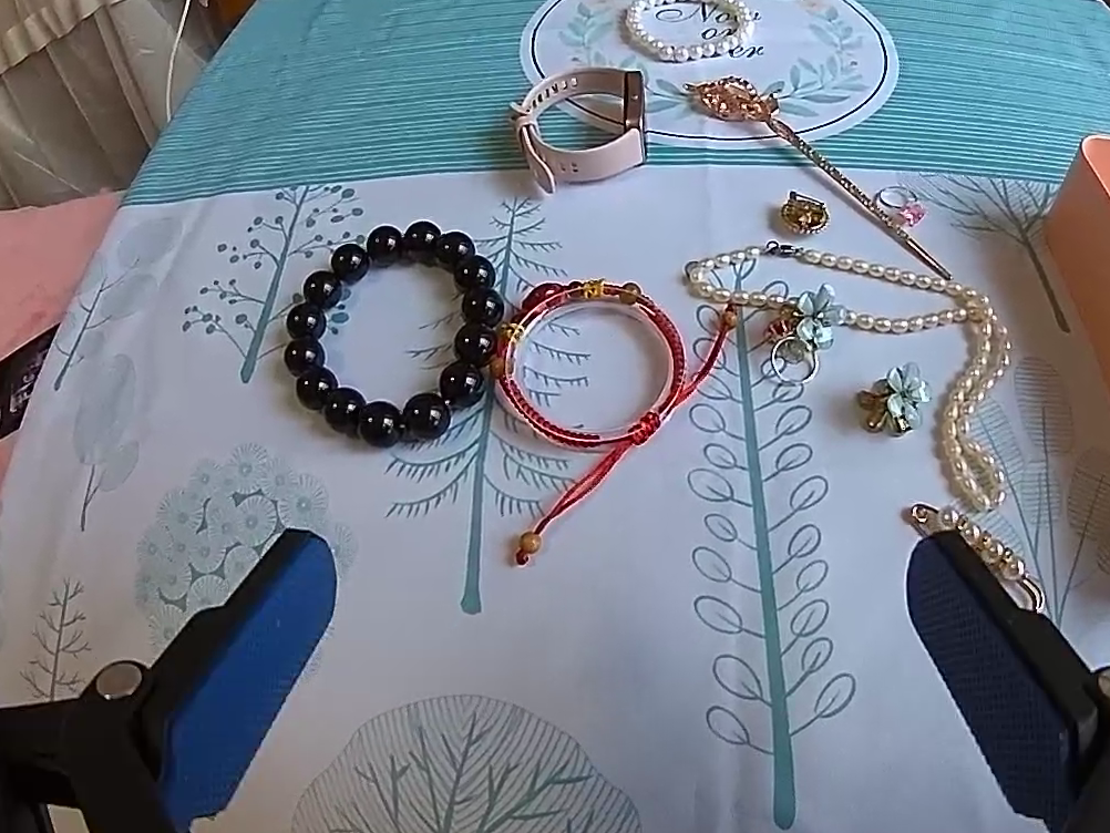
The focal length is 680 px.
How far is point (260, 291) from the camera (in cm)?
25.8
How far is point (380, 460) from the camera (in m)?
0.212
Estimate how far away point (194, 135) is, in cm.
33.2
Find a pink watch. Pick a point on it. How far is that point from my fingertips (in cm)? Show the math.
Where the fingertips would meet: pixel (612, 523), depth ≈ 13.1 cm
Pink watch: pixel (553, 166), depth ≈ 27.1 cm
Forward = object depth − fingertip depth = 27.1 − 13.1 = 14.0 cm
Right of the fingertips ≈ -2.4 cm
Down from the fingertips ≈ -10.8 cm
Straight-line distance = √(forward² + right² + down²) = √(14.0² + (-2.4)² + (-10.8)²) = 17.8 cm
